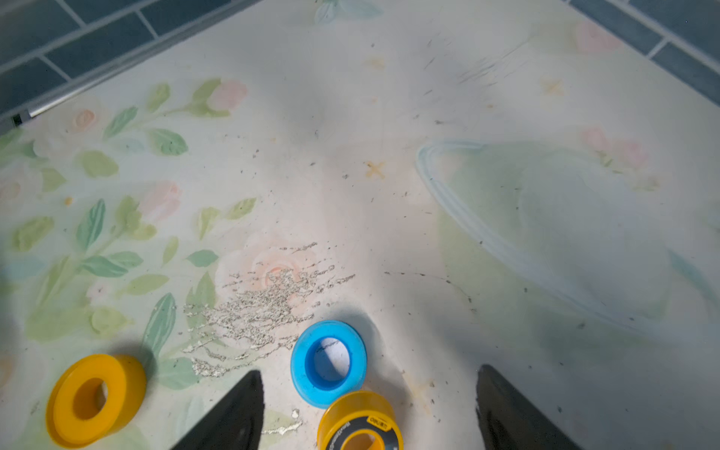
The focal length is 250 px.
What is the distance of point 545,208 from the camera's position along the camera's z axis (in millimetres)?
242

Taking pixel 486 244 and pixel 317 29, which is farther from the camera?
pixel 317 29

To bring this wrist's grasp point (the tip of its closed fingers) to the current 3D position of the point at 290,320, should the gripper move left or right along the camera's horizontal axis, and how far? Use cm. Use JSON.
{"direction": "left", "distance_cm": 6.3}

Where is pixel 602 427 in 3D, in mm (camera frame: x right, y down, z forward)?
(176, 133, 185)

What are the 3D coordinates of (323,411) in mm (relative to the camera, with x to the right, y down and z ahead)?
(-31, 127, 194)

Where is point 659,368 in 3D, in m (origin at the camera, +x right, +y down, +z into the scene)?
(0.231, 0.098, 0.196)

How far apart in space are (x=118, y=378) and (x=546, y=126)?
0.442 metres

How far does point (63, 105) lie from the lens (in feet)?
0.998

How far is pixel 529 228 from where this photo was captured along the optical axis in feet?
0.774

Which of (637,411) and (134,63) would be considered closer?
(637,411)

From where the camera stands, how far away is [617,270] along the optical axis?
22.1 centimetres

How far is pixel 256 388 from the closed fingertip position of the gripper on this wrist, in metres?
0.039

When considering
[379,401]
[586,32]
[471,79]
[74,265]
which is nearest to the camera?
[379,401]

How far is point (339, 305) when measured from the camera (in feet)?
0.719

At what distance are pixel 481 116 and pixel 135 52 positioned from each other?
471 millimetres

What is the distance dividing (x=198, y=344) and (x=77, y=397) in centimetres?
8.3

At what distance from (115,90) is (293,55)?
8.76 inches

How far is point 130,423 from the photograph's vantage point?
0.639 feet

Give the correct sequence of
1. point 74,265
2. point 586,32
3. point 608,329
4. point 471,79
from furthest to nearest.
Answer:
point 586,32 > point 471,79 > point 74,265 > point 608,329

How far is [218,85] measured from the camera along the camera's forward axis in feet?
1.014

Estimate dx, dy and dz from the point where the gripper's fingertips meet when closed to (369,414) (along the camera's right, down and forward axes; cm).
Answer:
(0.4, 5.8, 6.7)

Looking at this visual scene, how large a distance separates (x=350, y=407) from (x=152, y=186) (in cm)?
27.7

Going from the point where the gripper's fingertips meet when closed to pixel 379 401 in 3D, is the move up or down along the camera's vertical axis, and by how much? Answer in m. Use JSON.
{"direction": "down", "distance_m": 0.057}

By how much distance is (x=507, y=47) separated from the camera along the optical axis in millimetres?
313

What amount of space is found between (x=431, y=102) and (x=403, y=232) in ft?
0.499

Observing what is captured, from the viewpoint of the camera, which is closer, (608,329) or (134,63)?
(608,329)

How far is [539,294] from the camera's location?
21.7 cm
